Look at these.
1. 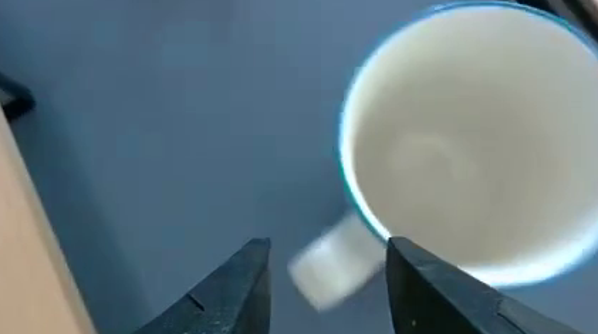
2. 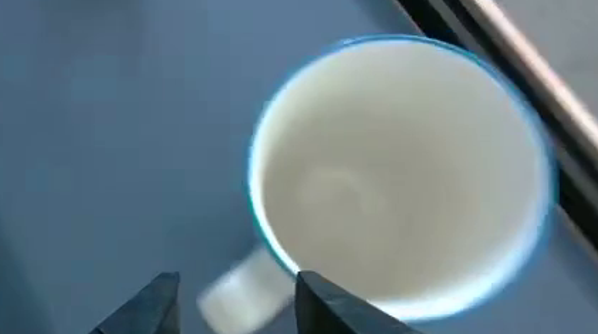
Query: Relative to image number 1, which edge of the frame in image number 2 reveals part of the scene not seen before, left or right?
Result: right
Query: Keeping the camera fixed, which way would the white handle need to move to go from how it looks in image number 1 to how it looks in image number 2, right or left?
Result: left
